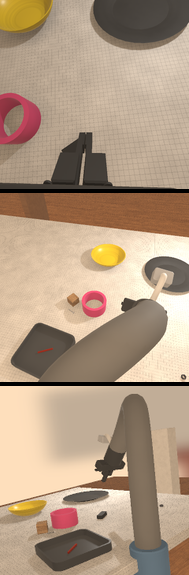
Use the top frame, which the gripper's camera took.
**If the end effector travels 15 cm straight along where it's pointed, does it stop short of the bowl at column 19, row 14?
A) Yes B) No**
A

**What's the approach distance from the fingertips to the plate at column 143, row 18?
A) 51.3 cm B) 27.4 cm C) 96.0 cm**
B

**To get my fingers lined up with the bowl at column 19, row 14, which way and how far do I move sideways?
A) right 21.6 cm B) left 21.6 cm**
B

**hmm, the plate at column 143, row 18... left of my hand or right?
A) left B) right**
B

